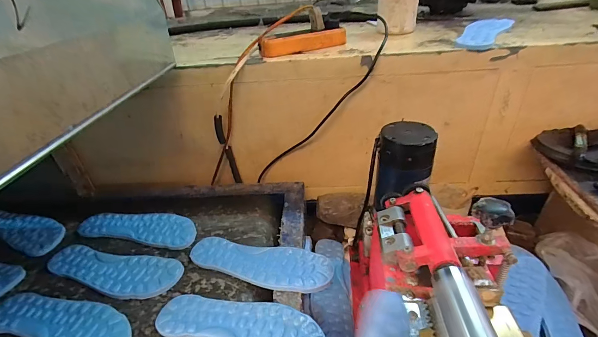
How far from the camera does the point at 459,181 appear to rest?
714 millimetres

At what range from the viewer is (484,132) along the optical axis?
0.644 metres

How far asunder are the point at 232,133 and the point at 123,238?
29.8 centimetres

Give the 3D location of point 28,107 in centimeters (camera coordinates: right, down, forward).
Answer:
(-24.7, -5.6, 28.2)

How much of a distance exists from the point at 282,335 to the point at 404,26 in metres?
0.663

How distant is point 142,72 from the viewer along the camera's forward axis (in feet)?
1.560

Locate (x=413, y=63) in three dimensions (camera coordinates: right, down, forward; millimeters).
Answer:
(211, -193, 569)

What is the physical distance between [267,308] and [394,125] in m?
0.349

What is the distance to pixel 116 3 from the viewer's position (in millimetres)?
410

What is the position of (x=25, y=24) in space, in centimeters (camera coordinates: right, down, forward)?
(-24.4, -12.8, 27.6)

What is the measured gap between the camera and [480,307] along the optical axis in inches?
11.32

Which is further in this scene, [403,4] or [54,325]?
[403,4]

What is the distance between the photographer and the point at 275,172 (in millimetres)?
728

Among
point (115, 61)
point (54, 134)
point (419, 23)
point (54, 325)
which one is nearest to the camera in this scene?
point (54, 134)

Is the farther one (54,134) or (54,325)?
(54,325)

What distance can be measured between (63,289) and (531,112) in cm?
92.8

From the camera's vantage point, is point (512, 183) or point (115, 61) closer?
point (115, 61)

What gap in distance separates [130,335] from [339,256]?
0.384 meters

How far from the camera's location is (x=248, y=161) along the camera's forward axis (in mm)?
710

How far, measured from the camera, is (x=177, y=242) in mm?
582

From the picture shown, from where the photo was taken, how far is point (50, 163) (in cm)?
66.3

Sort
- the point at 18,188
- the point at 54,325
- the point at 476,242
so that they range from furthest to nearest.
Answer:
the point at 18,188
the point at 54,325
the point at 476,242

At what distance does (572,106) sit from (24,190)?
1107mm
